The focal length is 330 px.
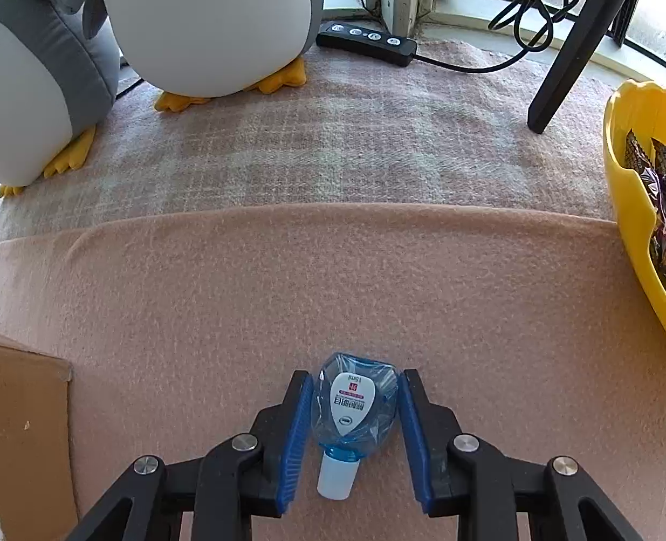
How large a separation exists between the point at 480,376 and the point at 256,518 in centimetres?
11.1

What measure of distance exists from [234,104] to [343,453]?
0.195m

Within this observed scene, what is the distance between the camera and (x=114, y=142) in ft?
0.618

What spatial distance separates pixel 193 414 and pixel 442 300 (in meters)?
0.116

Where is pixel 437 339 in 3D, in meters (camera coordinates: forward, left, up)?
(0.126, -0.042, -0.027)

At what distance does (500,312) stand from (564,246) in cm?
5.2

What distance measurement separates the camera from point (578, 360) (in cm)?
11.6

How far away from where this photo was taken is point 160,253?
0.150 metres

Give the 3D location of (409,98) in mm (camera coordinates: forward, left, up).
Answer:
(171, -42, 100)

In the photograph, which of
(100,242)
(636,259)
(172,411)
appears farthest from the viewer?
(100,242)

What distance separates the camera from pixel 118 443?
0.122 m

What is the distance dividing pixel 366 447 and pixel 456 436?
3.5cm

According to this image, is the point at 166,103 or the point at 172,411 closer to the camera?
the point at 172,411

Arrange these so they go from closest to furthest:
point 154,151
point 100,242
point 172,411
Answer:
point 172,411 < point 100,242 < point 154,151

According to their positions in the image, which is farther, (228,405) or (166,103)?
(166,103)

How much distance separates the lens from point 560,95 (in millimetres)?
136

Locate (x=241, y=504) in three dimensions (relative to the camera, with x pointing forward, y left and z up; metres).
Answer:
(0.056, 0.020, -0.049)

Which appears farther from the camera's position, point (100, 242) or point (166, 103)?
point (166, 103)

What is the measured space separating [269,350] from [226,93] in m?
0.152

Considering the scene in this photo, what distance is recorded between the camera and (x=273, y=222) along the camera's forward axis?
0.149 meters

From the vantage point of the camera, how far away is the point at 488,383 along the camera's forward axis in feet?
0.387

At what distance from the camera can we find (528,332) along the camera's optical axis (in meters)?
0.123

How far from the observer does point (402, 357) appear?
0.125 meters
